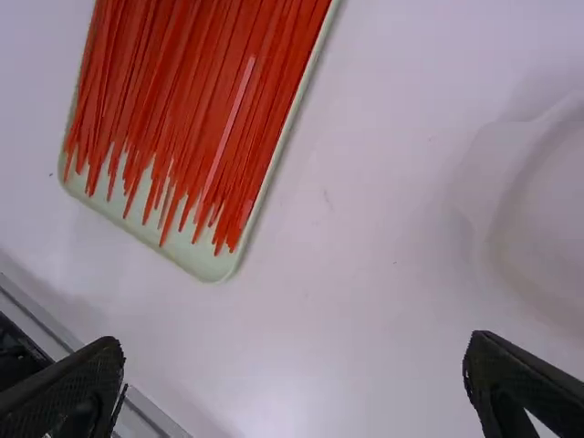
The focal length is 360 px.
From where this photo was taken, how far away is the point at 314,192, in cm? Just the number.
30

Find the real distance, not the image one, between the point at 25,63 and the point at 236,180. (Unit: cm) Just the number.
34

What's the camera's distance to the point at 236,180, in cm? Just the number.
32

Along the viewing direction, how far away is the point at 182,70, in cm? Just the number.
33

Which has the larger depth value, the point at 529,191 or the point at 67,155?
point at 67,155

